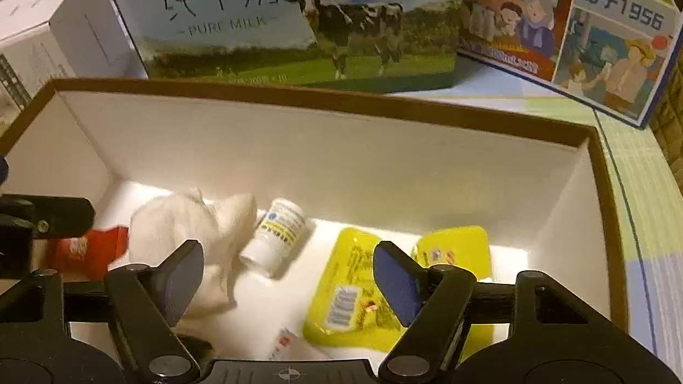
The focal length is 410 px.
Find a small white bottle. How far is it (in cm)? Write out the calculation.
Pixel: (278, 232)
Endpoints: (255, 270), (296, 205)
Size in the image = √((296 − 255)² + (270 − 205)²) = 77 px
Physical size ≈ 5.0 cm
Depth = focal length × physical size ÷ size in the image = 410 × 5.0 ÷ 77 = 26.6 cm
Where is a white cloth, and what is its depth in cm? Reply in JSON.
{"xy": [164, 222], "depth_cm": 23.7}
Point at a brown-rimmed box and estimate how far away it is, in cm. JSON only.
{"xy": [408, 166], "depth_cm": 20.8}
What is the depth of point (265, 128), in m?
0.22
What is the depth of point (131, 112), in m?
0.25
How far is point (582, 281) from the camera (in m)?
0.14
